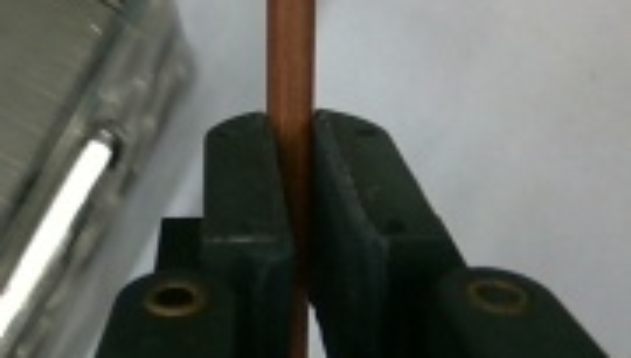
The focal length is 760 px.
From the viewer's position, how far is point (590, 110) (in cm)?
21.0

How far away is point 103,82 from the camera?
0.133 meters

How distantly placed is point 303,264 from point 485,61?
5.09 inches

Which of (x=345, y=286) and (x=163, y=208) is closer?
(x=345, y=286)

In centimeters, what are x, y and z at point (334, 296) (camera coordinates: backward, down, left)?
(-8.5, 1.3, -0.2)

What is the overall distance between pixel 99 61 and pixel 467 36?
11.5 centimetres

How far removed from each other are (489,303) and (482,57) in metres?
0.148

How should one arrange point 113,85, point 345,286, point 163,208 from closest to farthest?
point 345,286 → point 113,85 → point 163,208

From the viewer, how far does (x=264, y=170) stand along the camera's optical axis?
0.284ft

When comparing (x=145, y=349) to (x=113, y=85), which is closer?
(x=145, y=349)

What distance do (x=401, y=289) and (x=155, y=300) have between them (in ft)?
0.077

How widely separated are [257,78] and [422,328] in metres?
0.140

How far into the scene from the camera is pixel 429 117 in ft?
0.680

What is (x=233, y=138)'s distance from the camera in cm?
9.4

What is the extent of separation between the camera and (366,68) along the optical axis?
208 millimetres

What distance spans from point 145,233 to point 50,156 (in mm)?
76

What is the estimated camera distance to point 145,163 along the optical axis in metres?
0.200

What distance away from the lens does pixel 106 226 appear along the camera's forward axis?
0.194 metres

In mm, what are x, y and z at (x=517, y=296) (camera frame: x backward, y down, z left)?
(-73, 11, -18)

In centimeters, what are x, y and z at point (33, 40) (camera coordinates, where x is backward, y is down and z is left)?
(-20.2, -3.8, 7.8)

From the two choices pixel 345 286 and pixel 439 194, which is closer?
pixel 345 286

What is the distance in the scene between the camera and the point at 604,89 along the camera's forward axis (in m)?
0.210

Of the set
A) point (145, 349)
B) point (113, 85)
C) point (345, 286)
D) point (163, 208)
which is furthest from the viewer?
point (163, 208)
